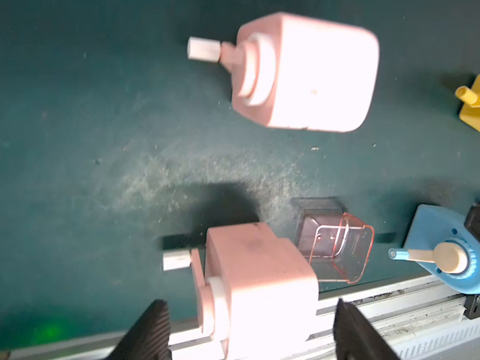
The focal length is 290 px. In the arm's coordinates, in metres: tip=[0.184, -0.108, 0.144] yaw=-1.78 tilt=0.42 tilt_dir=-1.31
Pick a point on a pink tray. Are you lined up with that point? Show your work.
Pink tray: pixel (333, 247)
Spot straight below the gripper: (187, 182)
Offset right in the image ≈ 0.138 m
Offset up in the image ≈ -0.083 m
Image right, in the arm's axes = (cos(yaw), sin(yaw)) = (cos(-1.78), sin(-1.78)) = (-0.208, -0.978)
Image up, in the arm's axes = (-sin(yaw), cos(yaw)) = (0.978, -0.208)
Move = offset right × image right + offset up × image up = 0.138 × (-0.208, -0.978) + (-0.083) × (0.978, -0.208) = (-0.110, -0.118) m
New position = tip + move = (0.184, -0.108) + (-0.110, -0.118) = (0.074, -0.226) m
Distance to move = √((-0.110)² + (-0.118)²) = 0.161 m
Lined up (within 0.02 m)? 0.161 ≥ 0.02, so no
